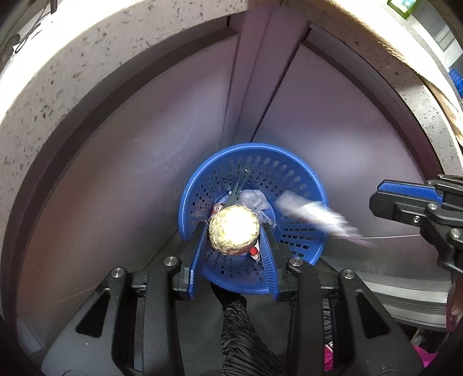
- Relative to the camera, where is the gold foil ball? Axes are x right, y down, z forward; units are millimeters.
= (1, 28, 108)
